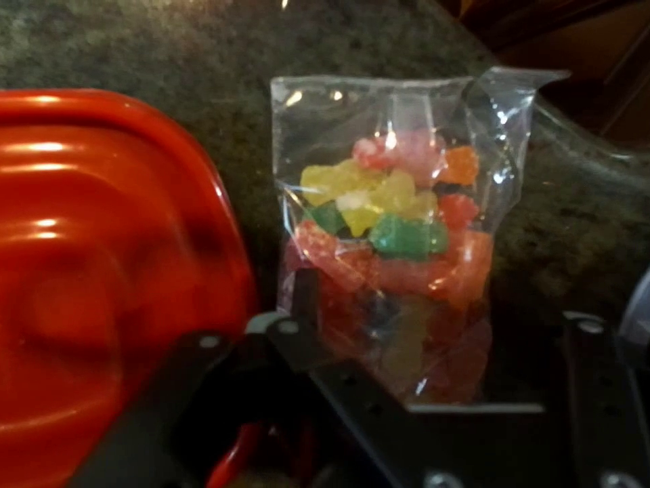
State how much farther from the camera the red lid near column 47, row 237 is than point column 467, row 415. Answer in a sentence.

Along the optical axis, the red lid near column 47, row 237 is offset behind point column 467, row 415 by 6.4cm.

What's the camera's distance to point column 66, row 247? Tell me briefly.

Point column 66, row 247 lies at roughly 16.2cm from the camera.

How far back from the lens is point column 489, row 417? Use a full sentence.

The distance from the camera to point column 489, row 417 comes out to 9.5cm.

For this image, determine the depth of point column 490, row 118. Answer in a sentence.

Relative to the camera, point column 490, row 118 sits at a depth of 16.6cm.

